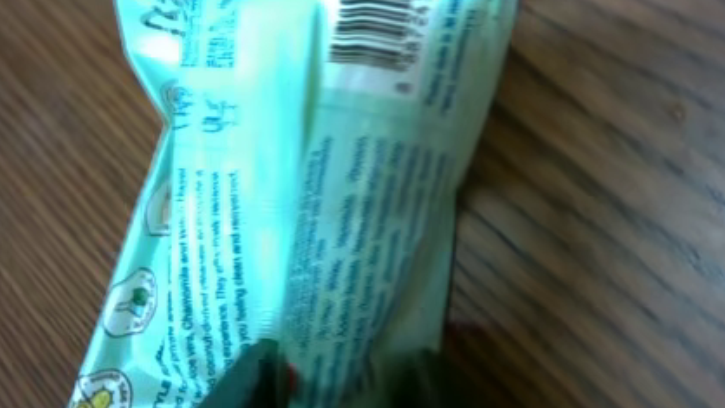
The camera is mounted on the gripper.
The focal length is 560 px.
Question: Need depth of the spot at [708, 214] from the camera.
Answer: 9.6 centimetres

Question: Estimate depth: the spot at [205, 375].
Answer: 9.3 centimetres

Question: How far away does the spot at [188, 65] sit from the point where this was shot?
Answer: 8.7 centimetres

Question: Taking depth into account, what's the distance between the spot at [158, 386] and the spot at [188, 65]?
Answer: 6.2 centimetres

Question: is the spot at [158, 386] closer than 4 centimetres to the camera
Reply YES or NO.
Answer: NO

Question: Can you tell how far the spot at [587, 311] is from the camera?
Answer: 10.2 centimetres

